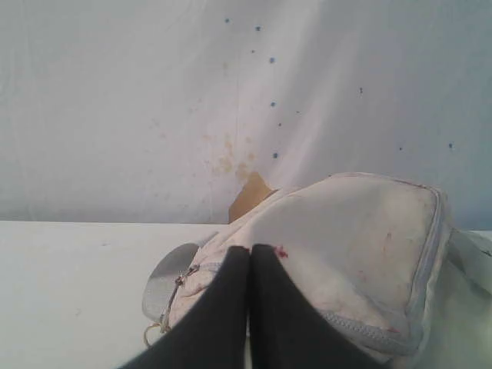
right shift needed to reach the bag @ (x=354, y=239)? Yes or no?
yes
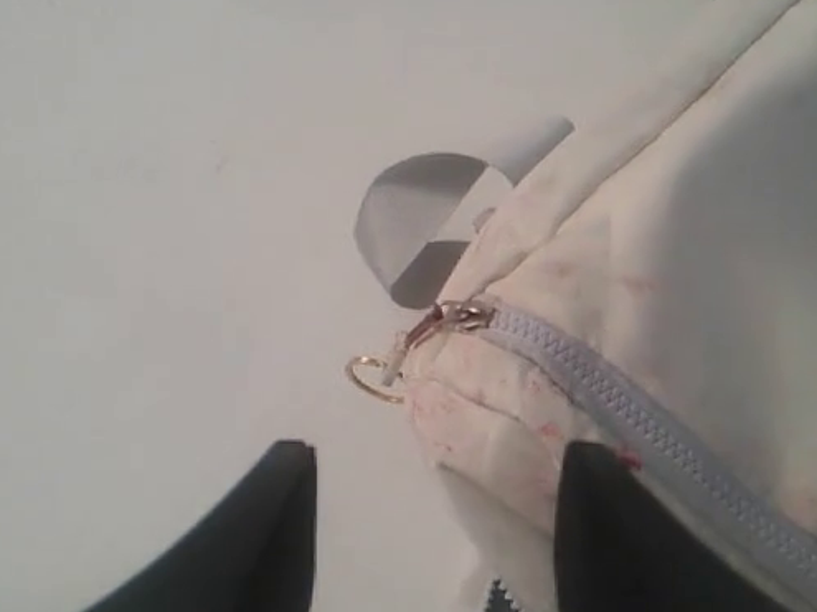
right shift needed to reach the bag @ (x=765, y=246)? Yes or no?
yes
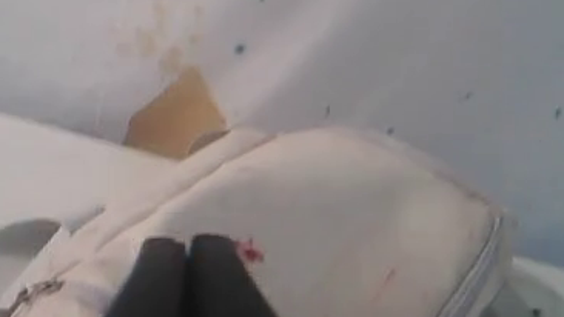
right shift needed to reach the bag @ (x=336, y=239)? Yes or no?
yes
